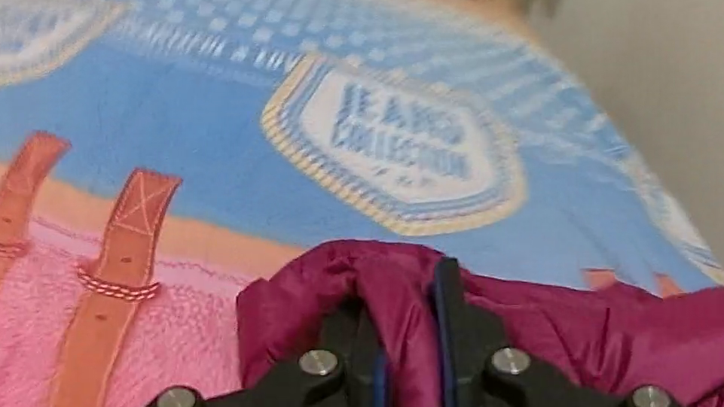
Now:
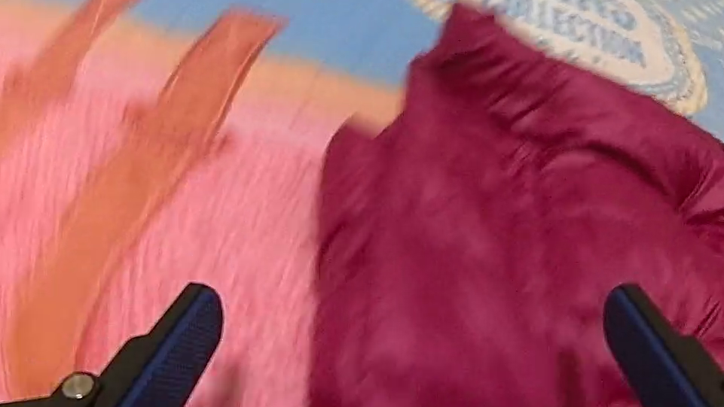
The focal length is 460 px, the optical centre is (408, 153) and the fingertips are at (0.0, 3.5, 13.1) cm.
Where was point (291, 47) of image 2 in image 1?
[189, 201]
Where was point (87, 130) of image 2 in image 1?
[53, 280]
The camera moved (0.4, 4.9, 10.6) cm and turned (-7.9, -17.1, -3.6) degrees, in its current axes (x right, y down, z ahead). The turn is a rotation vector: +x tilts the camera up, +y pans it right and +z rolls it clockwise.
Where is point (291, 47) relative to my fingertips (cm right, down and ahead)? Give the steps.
Same point in image 1: (189, 201)
Lens distortion: too large to triangulate
Estimated depth ≈ 28.0 cm
Right of the camera ≈ -7.4 cm
Down from the camera ≈ -6.7 cm
Offset = (right, down, depth) - fingertips = (-7.4, -6.7, 28.0) - (0.0, 3.5, 13.1) = (-7.4, -10.2, 14.9) cm
Is that point where the fingertips would close? no
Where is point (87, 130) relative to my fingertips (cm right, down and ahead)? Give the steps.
Same point in image 1: (53, 280)
Lens distortion: too large to triangulate
Estimated depth ≈ 19.6 cm
Right of the camera ≈ -16.6 cm
Down from the camera ≈ -1.2 cm
Offset = (right, down, depth) - fingertips = (-16.6, -1.2, 19.6) - (0.0, 3.5, 13.1) = (-16.6, -4.7, 6.5) cm
Is that point where the fingertips would close? no
